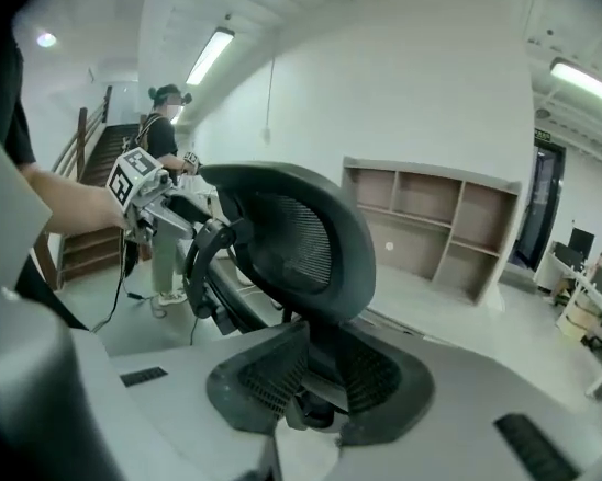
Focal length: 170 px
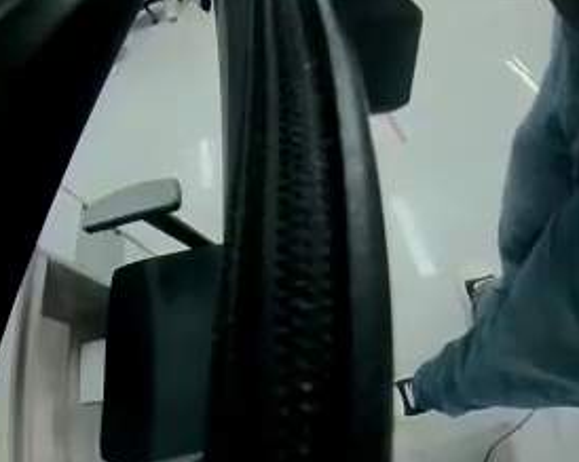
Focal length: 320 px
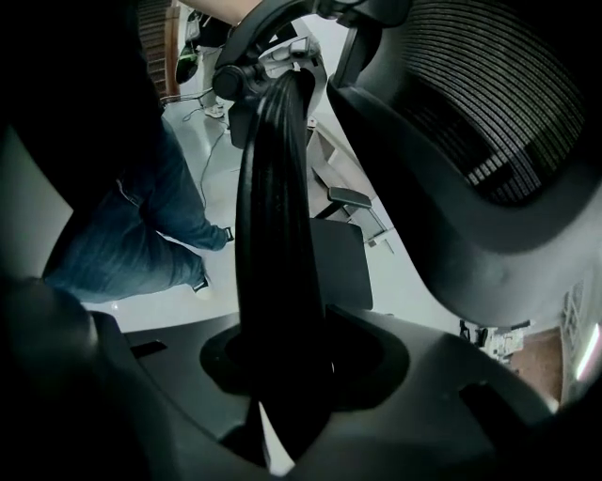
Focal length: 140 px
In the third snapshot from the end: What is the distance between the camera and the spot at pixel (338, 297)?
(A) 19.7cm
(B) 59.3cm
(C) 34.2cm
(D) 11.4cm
D
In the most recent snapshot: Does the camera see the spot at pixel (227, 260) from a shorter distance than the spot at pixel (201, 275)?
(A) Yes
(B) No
B
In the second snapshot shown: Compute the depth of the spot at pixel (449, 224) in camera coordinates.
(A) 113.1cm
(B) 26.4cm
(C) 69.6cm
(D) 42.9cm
A
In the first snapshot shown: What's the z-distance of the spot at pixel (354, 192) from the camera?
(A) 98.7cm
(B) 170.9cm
A
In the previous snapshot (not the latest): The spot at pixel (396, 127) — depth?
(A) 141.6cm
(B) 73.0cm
A
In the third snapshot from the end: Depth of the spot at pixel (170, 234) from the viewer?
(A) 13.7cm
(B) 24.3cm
B
